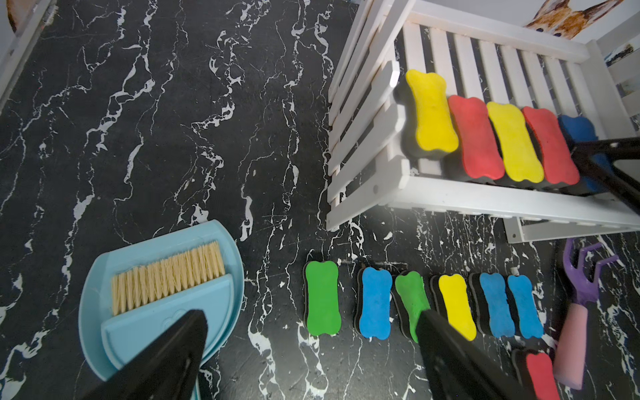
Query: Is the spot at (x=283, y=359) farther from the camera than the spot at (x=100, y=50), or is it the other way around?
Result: the spot at (x=100, y=50)
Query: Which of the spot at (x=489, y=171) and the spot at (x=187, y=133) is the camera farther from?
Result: the spot at (x=187, y=133)
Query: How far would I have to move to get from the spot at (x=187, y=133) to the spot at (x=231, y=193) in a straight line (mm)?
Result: 96 millimetres
